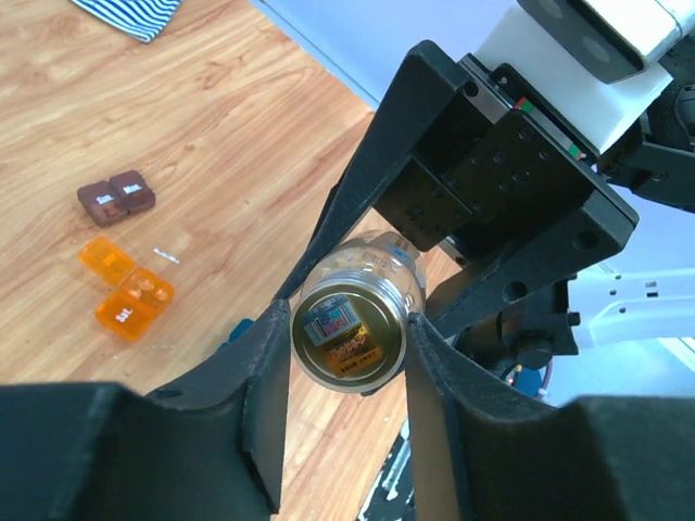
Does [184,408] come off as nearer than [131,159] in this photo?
Yes

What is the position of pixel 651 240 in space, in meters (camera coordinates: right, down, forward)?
(0.466, -0.038, 0.658)

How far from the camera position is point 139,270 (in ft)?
1.221

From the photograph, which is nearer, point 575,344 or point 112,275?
point 112,275

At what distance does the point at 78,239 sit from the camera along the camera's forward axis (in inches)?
15.06

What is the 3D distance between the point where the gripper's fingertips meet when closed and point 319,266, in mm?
26

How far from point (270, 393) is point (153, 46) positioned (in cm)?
56.6

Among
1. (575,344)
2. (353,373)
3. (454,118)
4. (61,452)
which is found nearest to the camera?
(61,452)

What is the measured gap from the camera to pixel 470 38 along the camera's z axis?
589 mm

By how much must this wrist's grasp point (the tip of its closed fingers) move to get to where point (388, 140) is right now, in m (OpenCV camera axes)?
(0.014, -0.065, 0.010)

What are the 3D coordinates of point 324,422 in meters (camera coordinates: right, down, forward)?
(-0.007, 0.035, 0.093)

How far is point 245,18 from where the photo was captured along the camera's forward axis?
593 millimetres

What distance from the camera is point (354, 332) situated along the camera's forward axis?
137mm

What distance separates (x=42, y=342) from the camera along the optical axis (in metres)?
0.339

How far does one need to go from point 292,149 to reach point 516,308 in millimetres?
324

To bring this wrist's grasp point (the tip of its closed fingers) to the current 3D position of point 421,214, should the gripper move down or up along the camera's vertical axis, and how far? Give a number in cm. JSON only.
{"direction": "up", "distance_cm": 4.3}

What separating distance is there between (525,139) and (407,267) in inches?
2.51

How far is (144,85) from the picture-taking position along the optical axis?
1.571 feet

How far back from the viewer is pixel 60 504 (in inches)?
1.13

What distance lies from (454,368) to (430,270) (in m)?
0.457

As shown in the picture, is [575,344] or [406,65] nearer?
[406,65]

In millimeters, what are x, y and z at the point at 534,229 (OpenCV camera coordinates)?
(70, -14, 164)

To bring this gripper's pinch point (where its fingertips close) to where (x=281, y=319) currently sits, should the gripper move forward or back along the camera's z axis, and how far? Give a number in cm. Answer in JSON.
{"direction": "back", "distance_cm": 2.4}

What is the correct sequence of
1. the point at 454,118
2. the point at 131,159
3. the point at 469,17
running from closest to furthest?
the point at 454,118, the point at 131,159, the point at 469,17

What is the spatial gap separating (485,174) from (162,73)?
470mm

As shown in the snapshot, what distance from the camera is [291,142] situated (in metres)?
0.537

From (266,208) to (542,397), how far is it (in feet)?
1.352
